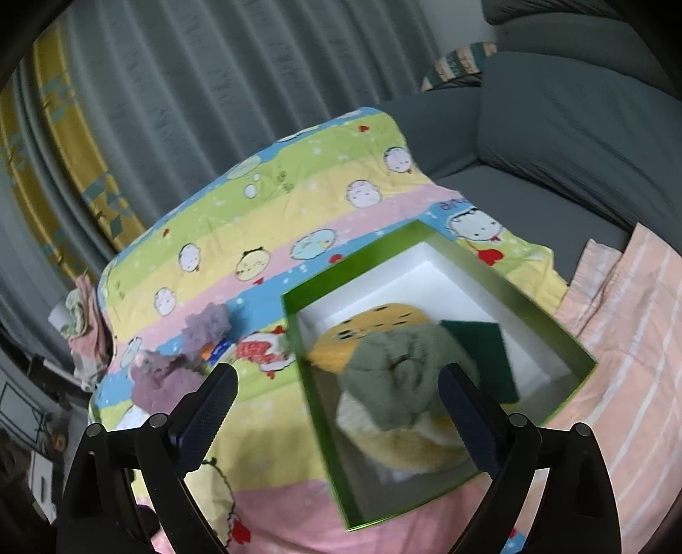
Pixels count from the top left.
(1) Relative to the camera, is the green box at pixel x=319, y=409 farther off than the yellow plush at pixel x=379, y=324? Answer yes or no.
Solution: No.
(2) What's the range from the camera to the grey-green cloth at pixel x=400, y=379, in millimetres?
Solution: 165 millimetres.
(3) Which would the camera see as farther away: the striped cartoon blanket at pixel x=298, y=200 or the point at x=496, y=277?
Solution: The striped cartoon blanket at pixel x=298, y=200.
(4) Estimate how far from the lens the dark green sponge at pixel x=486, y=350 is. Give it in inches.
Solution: 7.9 inches.
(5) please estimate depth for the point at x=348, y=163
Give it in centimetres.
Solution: 55.8 centimetres.
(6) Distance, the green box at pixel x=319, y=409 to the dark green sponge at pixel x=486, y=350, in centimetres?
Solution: 15.4 centimetres.
